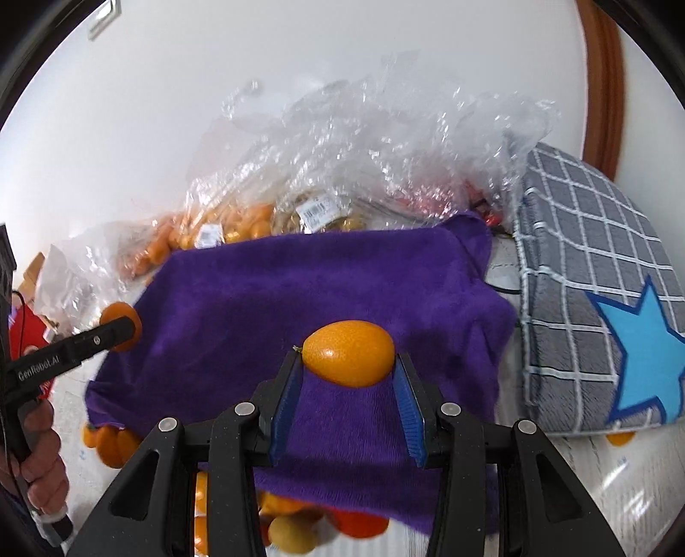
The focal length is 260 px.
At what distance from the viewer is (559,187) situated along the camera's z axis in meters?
0.196

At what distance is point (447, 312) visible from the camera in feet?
0.558

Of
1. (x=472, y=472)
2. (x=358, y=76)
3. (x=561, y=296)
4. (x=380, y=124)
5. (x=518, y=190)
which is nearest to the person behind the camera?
(x=472, y=472)

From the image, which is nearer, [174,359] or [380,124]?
[174,359]

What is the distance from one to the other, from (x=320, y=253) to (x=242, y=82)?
0.944 feet

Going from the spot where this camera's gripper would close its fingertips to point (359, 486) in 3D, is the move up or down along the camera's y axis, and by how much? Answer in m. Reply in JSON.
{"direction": "down", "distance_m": 0.074}

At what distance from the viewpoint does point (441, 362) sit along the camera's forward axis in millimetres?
164

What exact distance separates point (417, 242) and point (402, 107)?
0.141m

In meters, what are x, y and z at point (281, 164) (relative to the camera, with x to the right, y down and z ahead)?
(-0.086, -0.165, 0.307)

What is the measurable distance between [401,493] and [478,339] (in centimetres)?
10.1

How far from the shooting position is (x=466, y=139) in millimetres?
188

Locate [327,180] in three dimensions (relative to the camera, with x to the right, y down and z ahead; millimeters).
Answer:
(-23, -123, 273)

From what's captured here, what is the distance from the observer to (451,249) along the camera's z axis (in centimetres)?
20.3

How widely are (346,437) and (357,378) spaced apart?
64mm

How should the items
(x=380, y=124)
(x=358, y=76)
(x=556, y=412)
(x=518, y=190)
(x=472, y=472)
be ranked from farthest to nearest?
1. (x=358, y=76)
2. (x=380, y=124)
3. (x=518, y=190)
4. (x=556, y=412)
5. (x=472, y=472)

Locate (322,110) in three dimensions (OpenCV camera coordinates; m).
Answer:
(-0.032, -0.231, 0.276)

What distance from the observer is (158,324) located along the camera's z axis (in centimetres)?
23.8

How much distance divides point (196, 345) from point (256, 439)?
187 mm

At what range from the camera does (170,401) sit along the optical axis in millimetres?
175

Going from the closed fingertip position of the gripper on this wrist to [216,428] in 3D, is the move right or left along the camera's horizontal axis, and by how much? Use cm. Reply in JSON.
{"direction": "left", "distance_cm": 4.0}

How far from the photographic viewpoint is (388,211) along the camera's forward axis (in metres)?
0.261

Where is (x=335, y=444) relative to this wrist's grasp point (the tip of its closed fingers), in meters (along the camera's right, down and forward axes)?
(-0.008, 0.057, 0.013)

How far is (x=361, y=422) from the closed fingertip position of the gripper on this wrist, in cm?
4.9

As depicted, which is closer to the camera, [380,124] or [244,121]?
[380,124]

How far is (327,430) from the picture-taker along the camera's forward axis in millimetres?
150

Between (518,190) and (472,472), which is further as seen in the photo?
(518,190)

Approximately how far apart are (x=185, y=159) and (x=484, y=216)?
441mm
